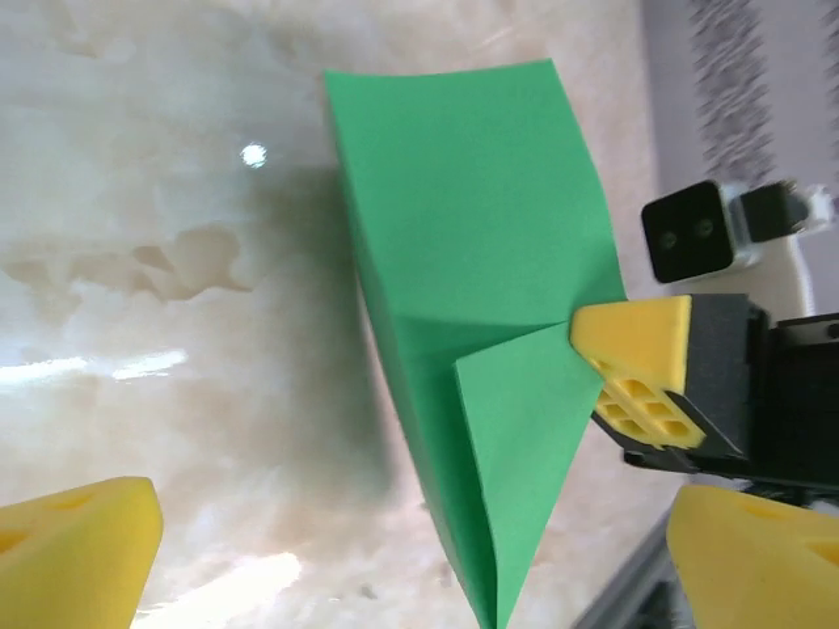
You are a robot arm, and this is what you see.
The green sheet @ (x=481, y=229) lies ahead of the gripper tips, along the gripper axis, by 96 mm.
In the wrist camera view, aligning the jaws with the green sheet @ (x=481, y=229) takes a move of 22 mm to the right and 24 mm up.
